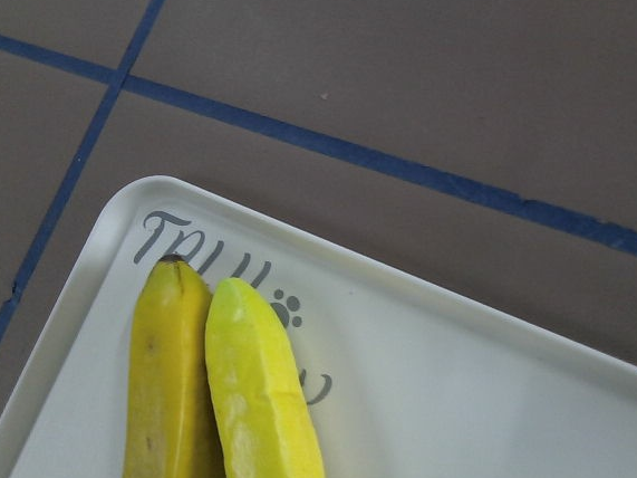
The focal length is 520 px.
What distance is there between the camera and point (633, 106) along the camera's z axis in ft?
0.714

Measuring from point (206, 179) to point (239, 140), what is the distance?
27 millimetres

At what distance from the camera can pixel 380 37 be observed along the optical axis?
26.2cm

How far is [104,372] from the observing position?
0.877ft

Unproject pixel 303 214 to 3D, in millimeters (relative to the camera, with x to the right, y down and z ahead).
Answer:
(-7, -12, 254)

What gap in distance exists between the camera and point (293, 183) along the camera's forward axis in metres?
0.259

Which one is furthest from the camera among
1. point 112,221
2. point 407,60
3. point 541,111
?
point 112,221

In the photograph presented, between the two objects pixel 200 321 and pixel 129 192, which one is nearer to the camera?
pixel 200 321

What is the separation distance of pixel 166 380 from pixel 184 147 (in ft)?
0.419

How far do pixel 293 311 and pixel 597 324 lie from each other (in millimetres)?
129

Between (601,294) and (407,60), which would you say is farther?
(407,60)

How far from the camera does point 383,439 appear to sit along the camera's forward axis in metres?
0.219

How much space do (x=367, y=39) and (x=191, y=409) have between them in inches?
7.65

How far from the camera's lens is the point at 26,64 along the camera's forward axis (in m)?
0.336

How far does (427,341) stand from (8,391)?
22.7 cm

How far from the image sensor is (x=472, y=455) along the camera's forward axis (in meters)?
0.208

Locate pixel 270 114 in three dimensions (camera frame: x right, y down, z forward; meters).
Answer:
(-0.025, -0.065, 0.272)

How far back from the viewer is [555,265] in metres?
0.214

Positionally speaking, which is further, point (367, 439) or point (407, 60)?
point (407, 60)

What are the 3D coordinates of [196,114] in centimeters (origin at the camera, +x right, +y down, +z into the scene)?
(-6.7, -6.8, 28.6)

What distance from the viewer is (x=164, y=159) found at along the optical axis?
28.6 centimetres

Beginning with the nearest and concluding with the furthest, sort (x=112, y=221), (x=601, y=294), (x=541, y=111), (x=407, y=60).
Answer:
(x=601, y=294), (x=541, y=111), (x=407, y=60), (x=112, y=221)

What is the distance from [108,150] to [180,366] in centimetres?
14.7
